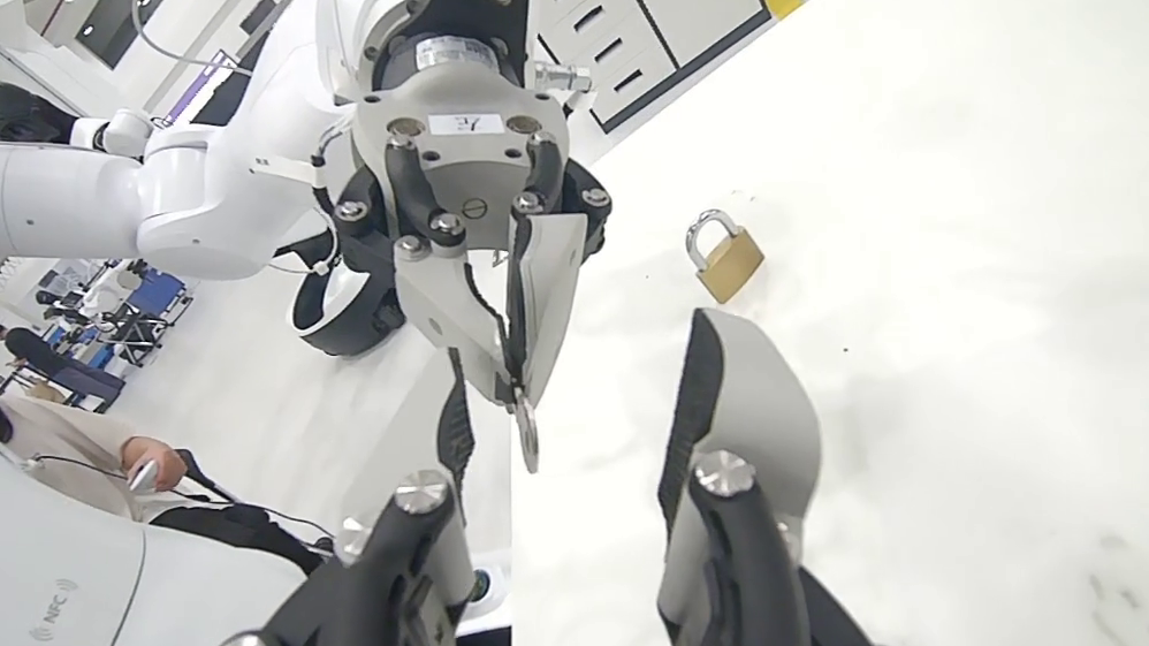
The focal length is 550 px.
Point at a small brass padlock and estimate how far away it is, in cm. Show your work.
Position in the image: (733, 259)
Edges: (697, 274), (744, 228)
Apparent span = √((744 - 697)² + (274 - 228)²) = 66 px
Physical span ≈ 4.2 cm
Depth = focal length · physical span / apparent span = 550 · 4.2 / 66 = 35.0 cm
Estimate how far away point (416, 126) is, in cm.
18.0
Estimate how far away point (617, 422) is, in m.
0.39
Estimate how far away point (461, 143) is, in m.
0.18
